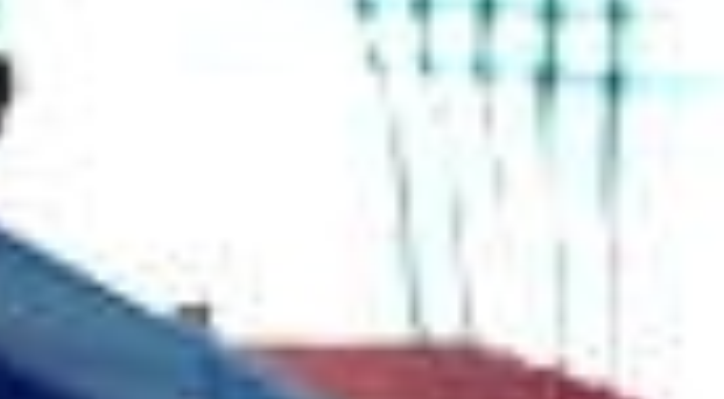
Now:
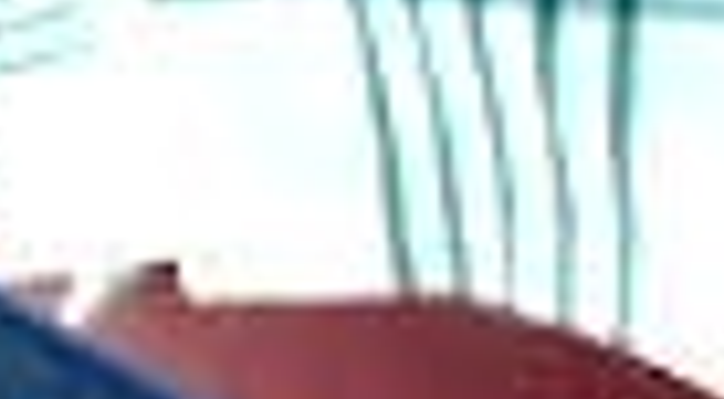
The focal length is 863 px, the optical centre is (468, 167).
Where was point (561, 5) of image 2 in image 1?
[557, 83]
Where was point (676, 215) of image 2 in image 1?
[659, 272]
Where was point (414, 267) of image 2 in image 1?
[426, 315]
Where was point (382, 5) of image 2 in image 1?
[401, 81]
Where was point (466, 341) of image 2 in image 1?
[473, 383]
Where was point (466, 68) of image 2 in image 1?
[475, 137]
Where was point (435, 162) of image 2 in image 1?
[446, 222]
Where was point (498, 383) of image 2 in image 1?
out of view
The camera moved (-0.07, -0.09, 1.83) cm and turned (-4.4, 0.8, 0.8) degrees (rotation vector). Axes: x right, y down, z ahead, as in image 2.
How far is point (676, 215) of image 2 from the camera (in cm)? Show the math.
In image 1: (659, 272)
Lens distortion: small
Corrected for the turn = (659, 272) rotated by (4.4, -0.8, -0.8) degrees = (646, 202)
Disparity in x = 646 − 676 = -30 px
Pixels from centre = 646 − 468 = 178 px
Depth = (focal length × move right − pixels from centre × move ahead) / disparity = (863 × (-0.07) − 178 × 1.83) / (-30) = (-60.41 − 325.74) / (-30) = -386.15 / (-30) = 12.9 cm
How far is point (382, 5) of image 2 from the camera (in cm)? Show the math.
In image 1: (401, 81)
Lens distortion: small
Corrected for the turn = (401, 81) rotated by (4.4, -0.8, -0.8) degrees = (386, 14)
Disparity in y = 14 − 5 = 9 px, too small to triangulate
Depth by eye ≈ 14.8 cm
